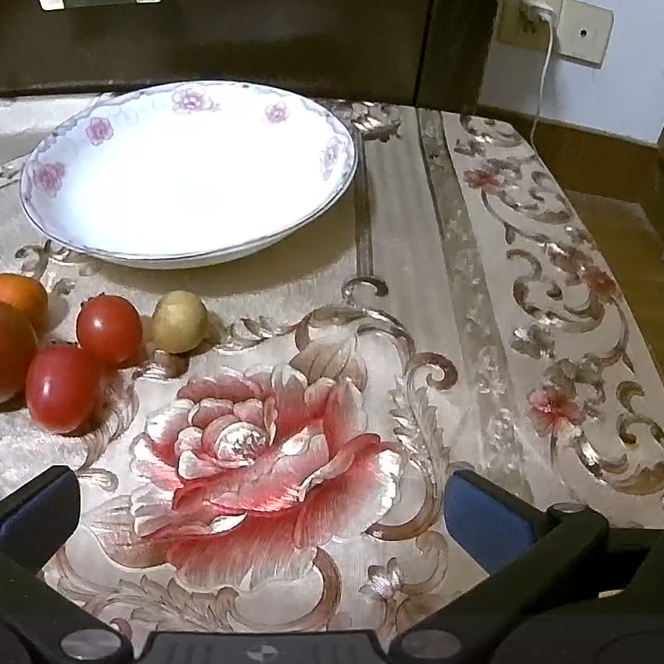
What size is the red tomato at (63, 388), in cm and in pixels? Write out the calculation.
Physical size ≈ 3.5 cm
Opposite edges: (63, 344), (63, 433)
Size in the image = 433 − 344 = 89 px
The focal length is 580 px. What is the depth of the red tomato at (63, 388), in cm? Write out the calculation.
Distance from the camera = focal length × physical size / size in the image = 580 × 3.5 / 89 = 22.8 cm
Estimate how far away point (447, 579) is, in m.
0.175
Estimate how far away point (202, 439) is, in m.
0.217
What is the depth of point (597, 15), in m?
0.632
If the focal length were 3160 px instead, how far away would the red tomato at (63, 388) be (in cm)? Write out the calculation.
Distance from the camera = focal length × physical size / size in the image = 3160 × 3.5 / 89 = 124.3 cm
